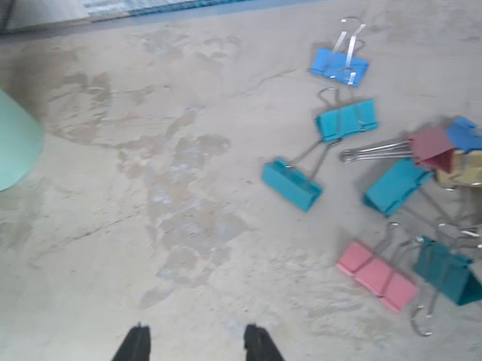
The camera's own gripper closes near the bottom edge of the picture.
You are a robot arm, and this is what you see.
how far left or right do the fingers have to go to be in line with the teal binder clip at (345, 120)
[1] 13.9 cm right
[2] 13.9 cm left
[1]

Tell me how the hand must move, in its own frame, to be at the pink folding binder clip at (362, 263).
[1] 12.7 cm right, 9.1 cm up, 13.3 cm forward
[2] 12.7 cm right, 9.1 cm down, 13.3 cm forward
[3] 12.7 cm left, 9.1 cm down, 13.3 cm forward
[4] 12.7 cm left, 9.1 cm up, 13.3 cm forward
[2]

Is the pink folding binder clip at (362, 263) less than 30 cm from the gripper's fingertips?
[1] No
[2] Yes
[2]

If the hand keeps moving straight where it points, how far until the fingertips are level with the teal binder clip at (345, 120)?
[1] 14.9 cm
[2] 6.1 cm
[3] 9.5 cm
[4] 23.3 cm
[4]

